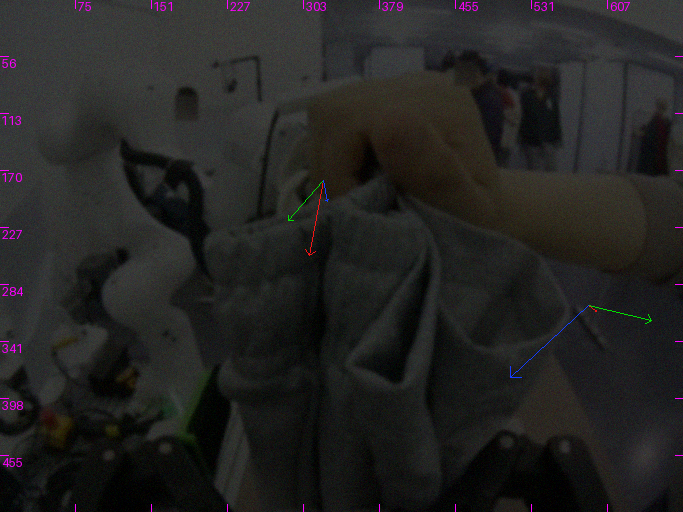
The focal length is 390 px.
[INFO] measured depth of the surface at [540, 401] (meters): 0.63
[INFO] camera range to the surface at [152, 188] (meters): 2.67
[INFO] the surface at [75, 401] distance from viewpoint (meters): 0.80
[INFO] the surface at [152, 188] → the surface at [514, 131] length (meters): 3.46
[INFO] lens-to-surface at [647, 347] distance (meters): 1.87
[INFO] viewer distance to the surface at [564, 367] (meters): 1.83
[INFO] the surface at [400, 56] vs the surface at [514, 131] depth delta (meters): 1.53
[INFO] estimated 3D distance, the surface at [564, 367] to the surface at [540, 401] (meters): 1.50
